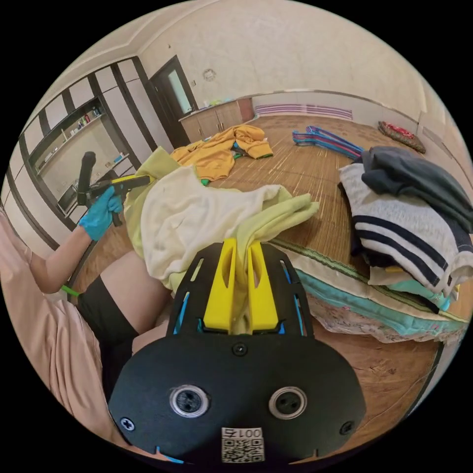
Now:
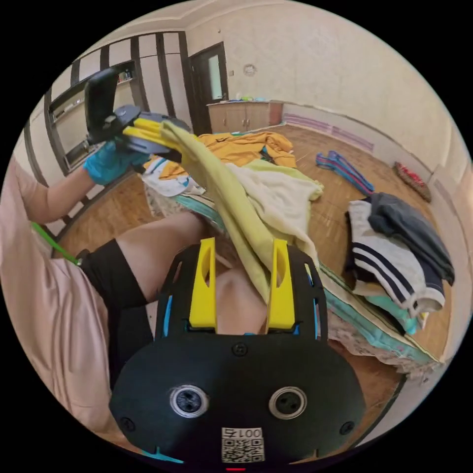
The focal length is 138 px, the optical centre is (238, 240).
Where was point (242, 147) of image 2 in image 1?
[212, 149]
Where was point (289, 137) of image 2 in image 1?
[263, 127]
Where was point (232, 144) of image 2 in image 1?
[202, 149]
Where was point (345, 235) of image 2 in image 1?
[343, 211]
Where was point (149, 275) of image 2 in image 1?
[133, 307]
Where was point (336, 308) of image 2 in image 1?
[352, 305]
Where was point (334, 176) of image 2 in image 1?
[317, 150]
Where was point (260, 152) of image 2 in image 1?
[231, 149]
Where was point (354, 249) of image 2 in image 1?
[357, 225]
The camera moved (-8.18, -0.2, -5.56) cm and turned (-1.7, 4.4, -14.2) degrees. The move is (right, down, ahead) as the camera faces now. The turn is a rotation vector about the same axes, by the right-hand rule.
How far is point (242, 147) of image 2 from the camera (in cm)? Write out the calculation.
Same point in image 1: (212, 149)
Lens distortion: too large to triangulate
Depth by eye ≈ 63.3 cm
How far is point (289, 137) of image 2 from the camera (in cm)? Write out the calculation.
Same point in image 1: (263, 127)
Lens distortion: too large to triangulate
Depth by eye ≈ 110.5 cm
